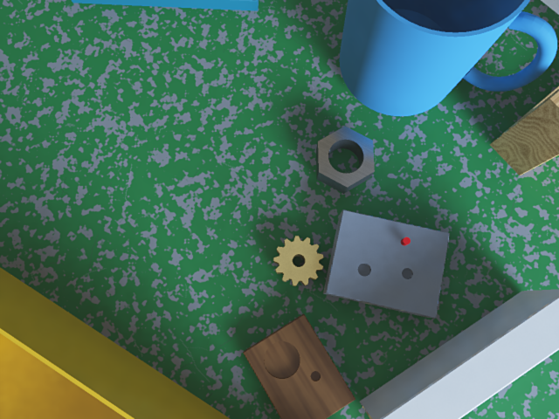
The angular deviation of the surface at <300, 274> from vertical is 90 deg.
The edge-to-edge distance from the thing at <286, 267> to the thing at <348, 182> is 4 centimetres.
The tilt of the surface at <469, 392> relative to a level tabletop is 0 deg.
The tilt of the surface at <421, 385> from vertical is 1 deg.
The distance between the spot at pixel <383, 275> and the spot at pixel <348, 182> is 7 centimetres.
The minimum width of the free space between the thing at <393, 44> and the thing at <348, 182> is 3 centimetres.
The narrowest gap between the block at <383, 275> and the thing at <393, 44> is 8 centimetres.
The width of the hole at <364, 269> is 1 centimetre.
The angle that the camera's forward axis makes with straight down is 11 deg.
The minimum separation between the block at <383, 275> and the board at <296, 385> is 2 centimetres.
